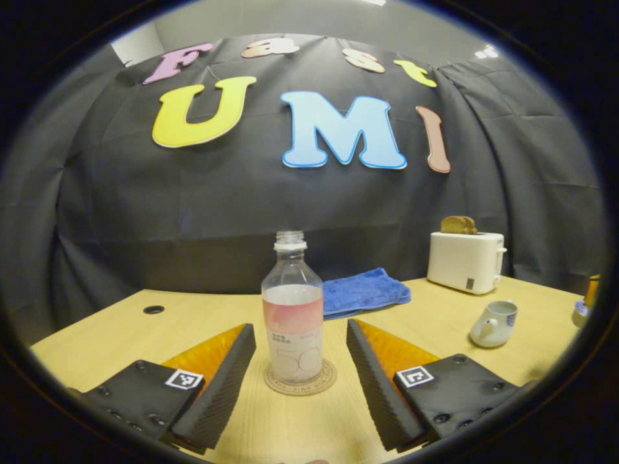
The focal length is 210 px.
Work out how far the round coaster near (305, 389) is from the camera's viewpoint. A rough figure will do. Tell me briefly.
About 19 cm from the camera.
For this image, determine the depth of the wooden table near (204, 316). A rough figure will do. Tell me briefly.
The depth is 40 cm.
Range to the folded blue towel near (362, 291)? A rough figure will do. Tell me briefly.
It's about 47 cm away.
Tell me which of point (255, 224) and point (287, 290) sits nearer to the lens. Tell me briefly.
Point (287, 290) sits closer.
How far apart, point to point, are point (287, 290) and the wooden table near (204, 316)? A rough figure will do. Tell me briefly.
The distance is about 36 cm.
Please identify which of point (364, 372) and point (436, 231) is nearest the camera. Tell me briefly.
Going with point (364, 372).
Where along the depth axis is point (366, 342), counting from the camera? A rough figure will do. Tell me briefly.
Maybe 11 cm.
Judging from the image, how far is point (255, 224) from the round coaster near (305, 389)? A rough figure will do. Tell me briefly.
Looks like 44 cm.
